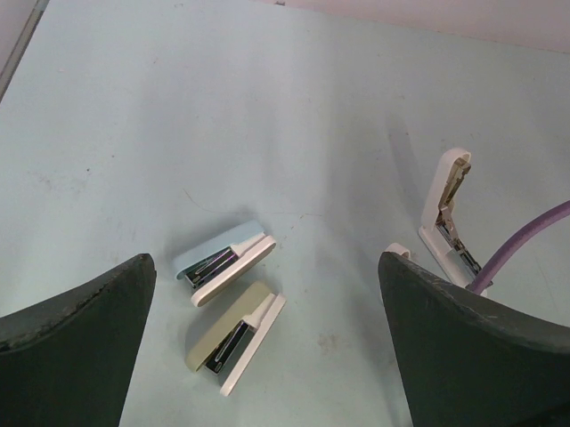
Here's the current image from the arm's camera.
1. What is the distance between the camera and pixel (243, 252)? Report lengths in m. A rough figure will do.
0.39 m
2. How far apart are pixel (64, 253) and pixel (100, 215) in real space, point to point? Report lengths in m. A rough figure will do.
0.05 m
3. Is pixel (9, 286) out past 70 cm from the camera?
No
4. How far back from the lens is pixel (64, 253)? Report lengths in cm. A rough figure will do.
38 cm
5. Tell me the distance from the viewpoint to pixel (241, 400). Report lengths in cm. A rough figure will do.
35 cm
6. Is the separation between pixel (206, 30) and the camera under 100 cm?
Yes
